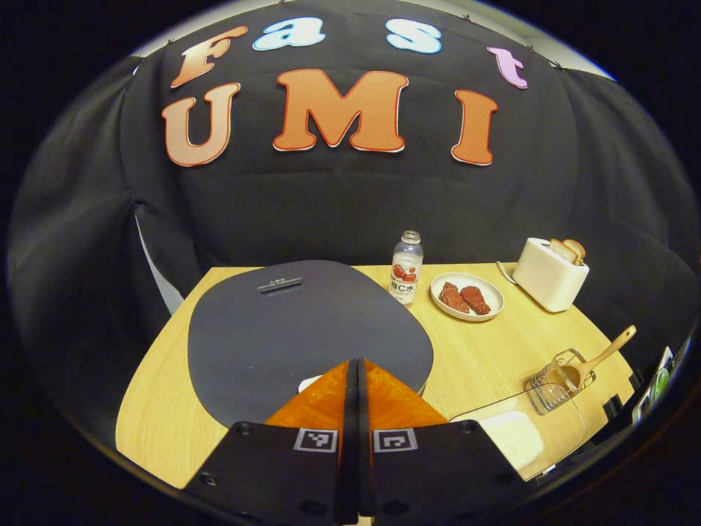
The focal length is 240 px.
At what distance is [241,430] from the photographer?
6.0cm

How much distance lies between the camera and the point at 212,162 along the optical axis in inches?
21.23

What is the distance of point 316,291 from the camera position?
24.4cm

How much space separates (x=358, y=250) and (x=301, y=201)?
238 millimetres

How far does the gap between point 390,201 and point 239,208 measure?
441 mm

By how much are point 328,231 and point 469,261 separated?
0.49 m

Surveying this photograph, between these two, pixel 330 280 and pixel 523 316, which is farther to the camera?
pixel 523 316

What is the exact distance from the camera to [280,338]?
0.18 metres

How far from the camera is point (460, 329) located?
0.44 metres

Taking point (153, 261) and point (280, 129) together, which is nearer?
point (280, 129)

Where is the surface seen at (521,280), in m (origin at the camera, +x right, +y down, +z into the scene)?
(0.549, 0.062, 0.602)

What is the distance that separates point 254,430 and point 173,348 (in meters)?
0.46

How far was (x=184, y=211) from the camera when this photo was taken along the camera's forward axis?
2.187ft

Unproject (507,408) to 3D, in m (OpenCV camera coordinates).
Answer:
(0.258, 0.272, 0.246)

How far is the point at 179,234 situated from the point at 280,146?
1.850 feet

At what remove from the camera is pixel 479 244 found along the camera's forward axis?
2.302 ft

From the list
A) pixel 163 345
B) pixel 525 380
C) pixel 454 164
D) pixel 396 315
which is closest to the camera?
pixel 396 315

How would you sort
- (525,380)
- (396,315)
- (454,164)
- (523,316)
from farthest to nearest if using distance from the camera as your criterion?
(454,164), (523,316), (525,380), (396,315)

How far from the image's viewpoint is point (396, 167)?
56.9cm

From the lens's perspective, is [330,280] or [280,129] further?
[280,129]

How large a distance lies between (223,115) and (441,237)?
77.8cm

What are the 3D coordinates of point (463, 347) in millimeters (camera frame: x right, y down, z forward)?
(222, 188, 394)

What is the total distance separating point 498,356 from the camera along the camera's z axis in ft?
1.18
